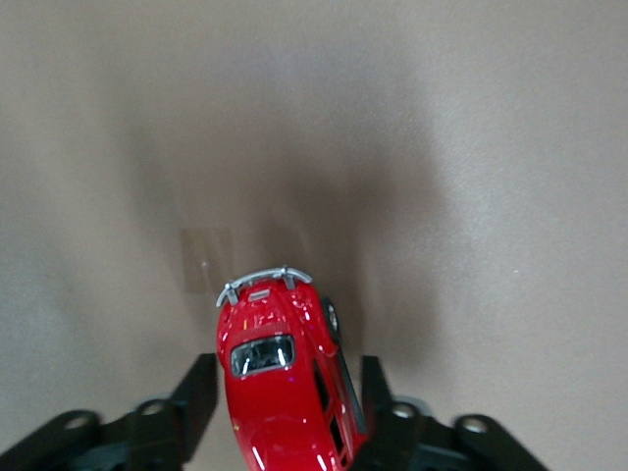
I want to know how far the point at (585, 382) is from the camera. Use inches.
6.0 inches.
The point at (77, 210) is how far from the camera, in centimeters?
16.3 centimeters.
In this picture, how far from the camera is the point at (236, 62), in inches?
5.7 inches.
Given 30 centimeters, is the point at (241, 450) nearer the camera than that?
Yes.
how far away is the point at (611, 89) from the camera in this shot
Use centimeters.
13.2 centimeters.
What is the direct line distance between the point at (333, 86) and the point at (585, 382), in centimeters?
15.5 centimeters.
